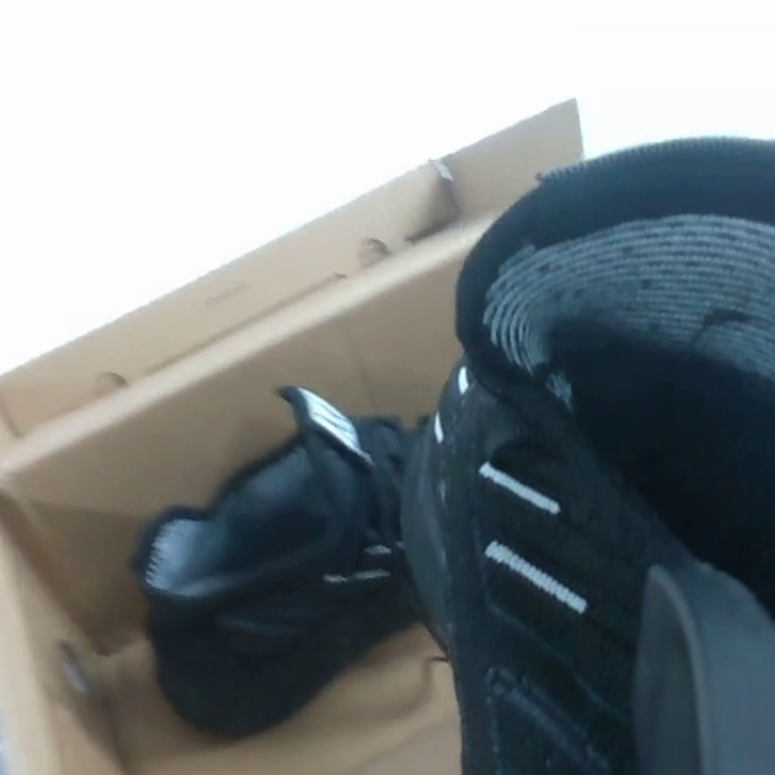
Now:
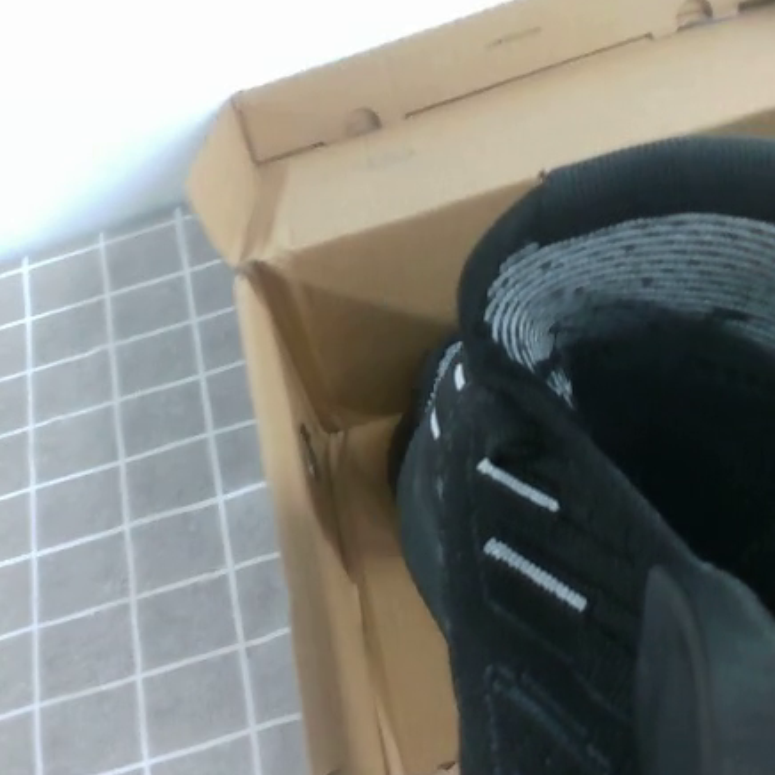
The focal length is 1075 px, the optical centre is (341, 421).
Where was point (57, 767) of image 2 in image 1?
out of view
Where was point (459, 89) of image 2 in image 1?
[191, 343]
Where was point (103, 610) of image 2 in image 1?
out of view
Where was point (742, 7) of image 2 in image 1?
[411, 240]
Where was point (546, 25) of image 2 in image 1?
[253, 280]
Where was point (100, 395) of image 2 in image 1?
out of view
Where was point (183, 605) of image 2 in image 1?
out of view
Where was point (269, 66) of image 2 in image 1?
[14, 351]
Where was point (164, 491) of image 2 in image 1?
out of view
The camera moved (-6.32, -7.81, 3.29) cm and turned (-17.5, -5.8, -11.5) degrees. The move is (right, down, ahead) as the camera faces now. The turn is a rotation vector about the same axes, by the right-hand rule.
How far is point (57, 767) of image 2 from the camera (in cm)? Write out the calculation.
Match in image 1: out of view, so can't triangulate
Depth ≈ 47.6 cm
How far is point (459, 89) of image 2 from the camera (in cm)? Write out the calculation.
Match in image 1: (191, 343)
Lens distortion: small
Corrected for the turn = (191, 343) rotated by (17.5, 5.8, 11.5) degrees = (348, -22)
Shift in x = 348 − 459 = -111 px
Pixels from centre = 348 − 341 = 7 px
Depth = (focal length × move right − pixels from centre × move ahead) / shift = (1075 × (-6.32) − 7 × 3.29) / (-111) = (-6794 − 23.03) / (-111) = -6817.03 / (-111) = 61.4 cm
